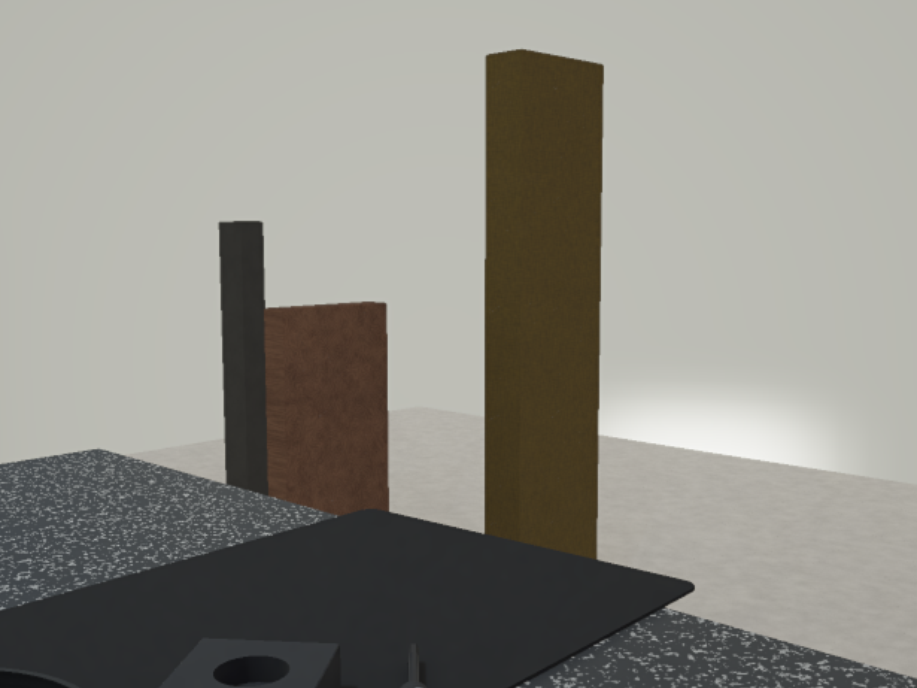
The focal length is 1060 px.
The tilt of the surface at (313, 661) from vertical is 90°.
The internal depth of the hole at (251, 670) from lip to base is 1 centimetre.
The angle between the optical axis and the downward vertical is 84°.
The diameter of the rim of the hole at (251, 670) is 3 centimetres.
